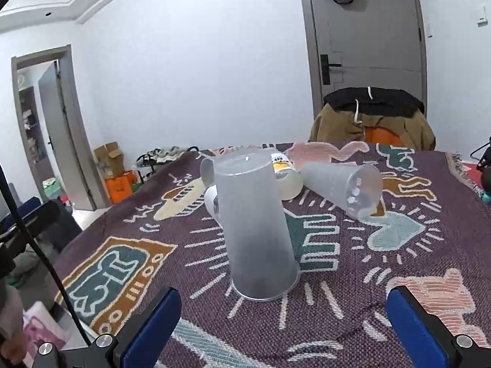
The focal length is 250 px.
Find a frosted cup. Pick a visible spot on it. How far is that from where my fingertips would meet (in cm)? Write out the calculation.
Where the fingertips would meet: at (284, 285), depth ~ 12.9 cm
Frosted cup: at (264, 266), depth ~ 25.0 cm
Forward = object depth - fingertip depth = 25.0 - 12.9 = 12.1 cm
Right of the fingertips ~ -2.0 cm
Down from the fingertips ~ 1.4 cm
Distance = sqrt(forward**2 + right**2 + down**2) = sqrt(12.1**2 + (-2.0)**2 + 1.4**2) = 12.3 cm
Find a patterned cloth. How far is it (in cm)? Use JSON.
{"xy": [324, 342], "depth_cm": 20.7}
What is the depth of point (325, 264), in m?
0.30
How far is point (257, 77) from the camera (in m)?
1.65
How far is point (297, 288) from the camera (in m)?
0.27
